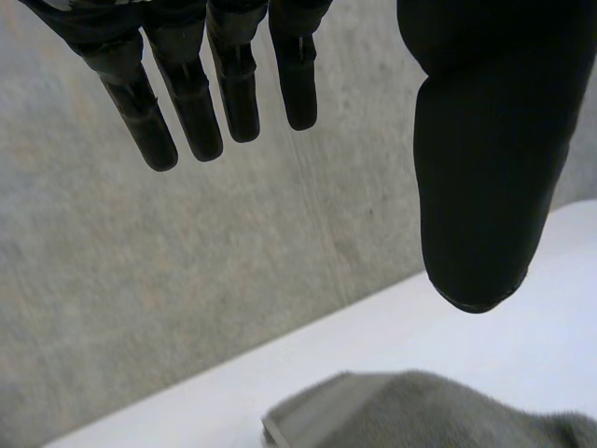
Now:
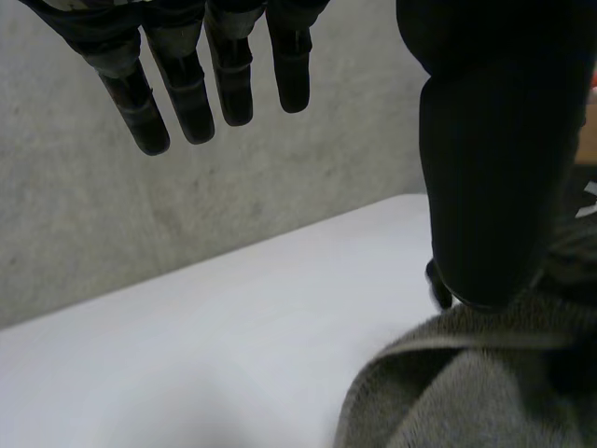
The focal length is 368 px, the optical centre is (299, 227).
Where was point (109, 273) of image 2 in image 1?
[299, 308]
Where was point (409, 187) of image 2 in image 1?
[581, 192]
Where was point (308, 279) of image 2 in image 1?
[534, 305]
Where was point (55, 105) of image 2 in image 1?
[251, 152]
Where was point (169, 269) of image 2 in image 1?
[351, 300]
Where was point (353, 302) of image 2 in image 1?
out of view
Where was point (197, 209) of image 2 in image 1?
[373, 237]
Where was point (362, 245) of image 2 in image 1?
[573, 262]
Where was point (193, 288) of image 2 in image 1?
[394, 320]
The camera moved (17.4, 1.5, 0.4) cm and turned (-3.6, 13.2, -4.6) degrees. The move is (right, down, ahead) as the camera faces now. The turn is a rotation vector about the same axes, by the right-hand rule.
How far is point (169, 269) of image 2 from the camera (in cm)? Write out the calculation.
Same point in image 1: (351, 300)
Lens distortion: small
Corrected for the turn = (351, 300) rotated by (3.6, -13.2, 4.6) degrees = (261, 276)
Disparity in x = 261 − 169 = 92 px
Pixels from centre = 261 − 299 = -38 px
Depth = (focal length × move right − pixels from centre × move ahead) ÷ disparity = (368 × 17.4 − (-38) × 0.4) ÷ 92 = (6403.2 − (-15.2)) ÷ 92 = 6418.4 ÷ 92 = 69.8 cm
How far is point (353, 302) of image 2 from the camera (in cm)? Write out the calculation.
Same point in image 1: out of view, so can't triangulate
Depth ≈ 45.6 cm
